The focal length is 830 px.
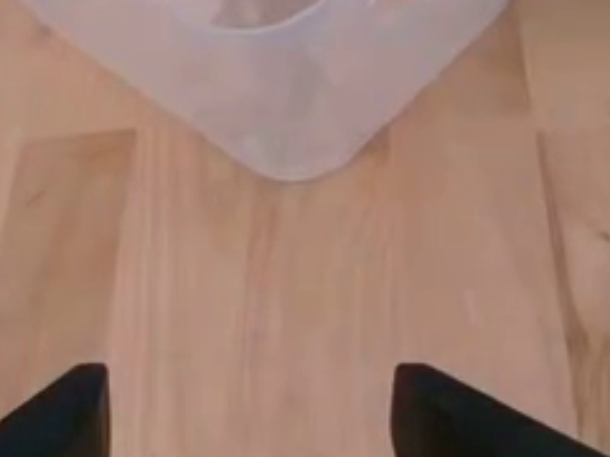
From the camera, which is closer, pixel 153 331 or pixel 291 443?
pixel 291 443

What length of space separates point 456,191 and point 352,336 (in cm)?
6.0

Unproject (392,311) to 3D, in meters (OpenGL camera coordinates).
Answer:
(0.025, -0.025, -0.255)

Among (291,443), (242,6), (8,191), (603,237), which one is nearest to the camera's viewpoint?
(291,443)

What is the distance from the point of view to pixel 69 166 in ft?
1.00

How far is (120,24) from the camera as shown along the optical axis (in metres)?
0.28

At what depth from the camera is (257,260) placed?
0.27m

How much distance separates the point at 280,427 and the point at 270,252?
60 millimetres

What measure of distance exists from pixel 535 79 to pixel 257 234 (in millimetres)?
107

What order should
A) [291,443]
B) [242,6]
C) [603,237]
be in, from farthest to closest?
[242,6] → [603,237] → [291,443]

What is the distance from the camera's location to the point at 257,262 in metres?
0.27

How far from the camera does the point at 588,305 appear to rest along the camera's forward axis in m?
0.25

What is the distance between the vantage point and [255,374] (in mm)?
250

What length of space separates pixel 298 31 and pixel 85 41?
0.13 meters

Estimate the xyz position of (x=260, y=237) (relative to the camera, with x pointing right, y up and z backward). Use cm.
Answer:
(-1.6, -0.3, -27.5)

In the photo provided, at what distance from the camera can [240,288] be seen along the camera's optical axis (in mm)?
266

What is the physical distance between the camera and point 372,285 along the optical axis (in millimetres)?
261

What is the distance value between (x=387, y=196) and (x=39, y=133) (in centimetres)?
14.0

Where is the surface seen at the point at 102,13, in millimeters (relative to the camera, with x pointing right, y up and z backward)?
(-72, 76, -286)

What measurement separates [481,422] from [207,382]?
0.559 feet

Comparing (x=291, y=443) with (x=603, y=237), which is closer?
(x=291, y=443)

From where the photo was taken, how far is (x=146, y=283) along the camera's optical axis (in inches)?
10.73

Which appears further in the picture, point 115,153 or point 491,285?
point 115,153
